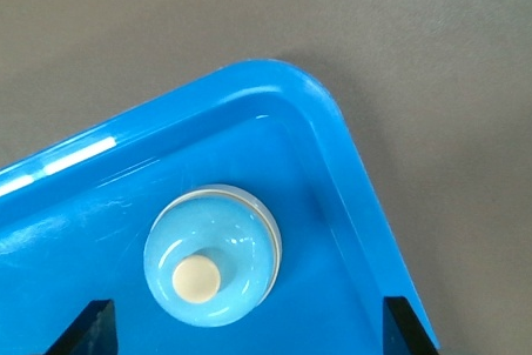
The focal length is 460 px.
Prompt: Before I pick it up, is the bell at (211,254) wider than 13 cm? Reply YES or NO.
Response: NO

